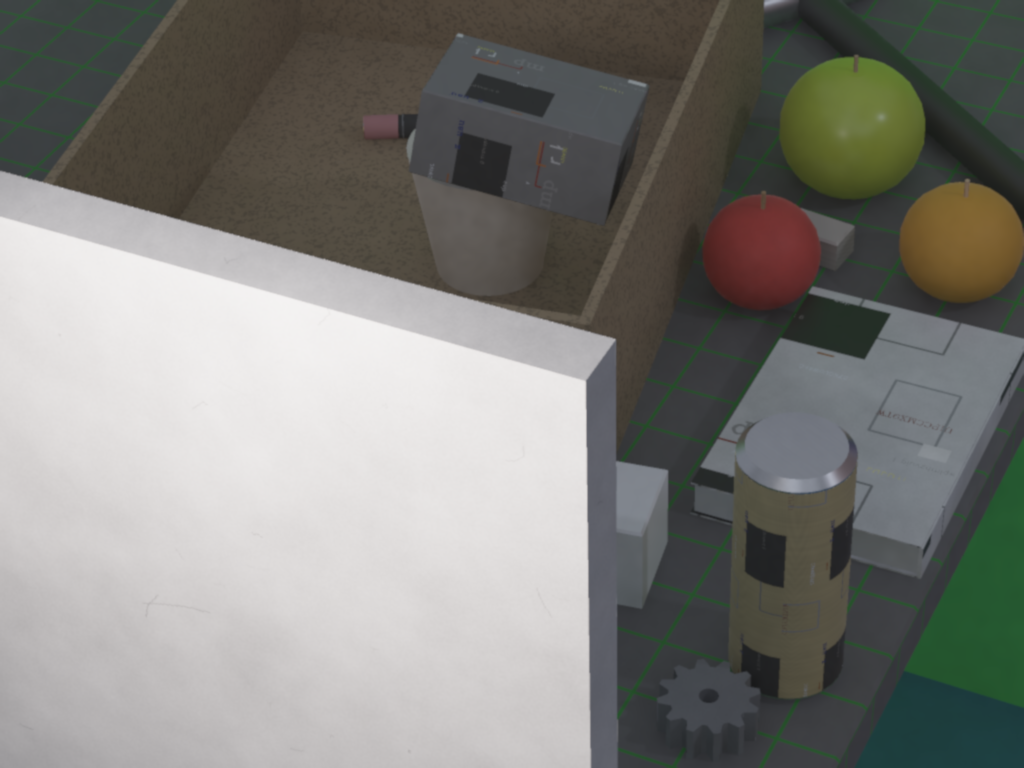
Depth to the box at x=528, y=128, please. I need it in feet. Around 4.4 feet.
Depth order question: does the book at x=893, y=411 come after the can at x=791, y=553 going away from the camera? Yes or no? Yes.
Estimate how far the box at x=528, y=128 lies from the can at x=791, y=553 in the physical scene. I need it in feet. Around 1.0 feet.
Of the surface at x=736, y=41 and the surface at x=1006, y=594, which lies nearer to the camera? The surface at x=736, y=41.
Estimate the real-world distance between the book at x=893, y=411 and the surface at x=660, y=69. I need it in feet. Around 1.2 feet.
Say the depth of the surface at x=384, y=583. I need it in feet. Around 2.6 feet.
Find the distance between the surface at x=235, y=60 and the camera. I need it in feet. Around 5.1 feet.
Please report the distance between the lens and the surface at x=890, y=256. I need it in feet. Around 4.8 feet.
